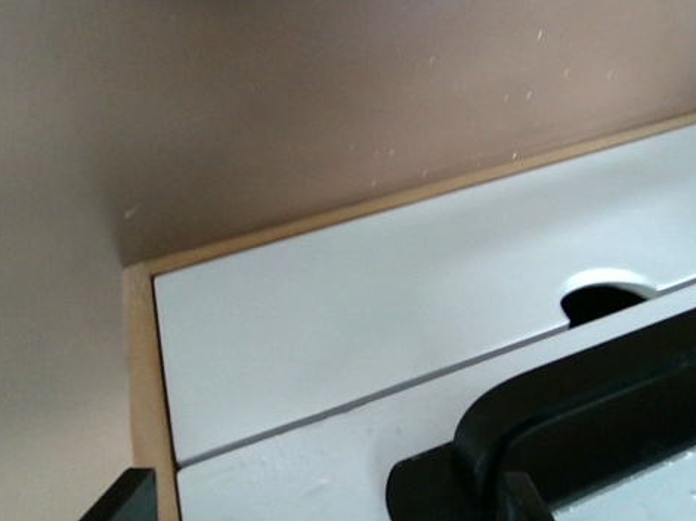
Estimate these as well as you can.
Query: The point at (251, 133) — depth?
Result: Around 24.5cm.
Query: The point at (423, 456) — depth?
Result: Around 17.7cm.
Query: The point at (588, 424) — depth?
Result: Around 16.3cm.
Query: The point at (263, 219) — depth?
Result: Around 27.0cm.
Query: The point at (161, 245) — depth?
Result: Around 26.0cm.
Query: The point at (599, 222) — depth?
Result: Around 26.7cm.
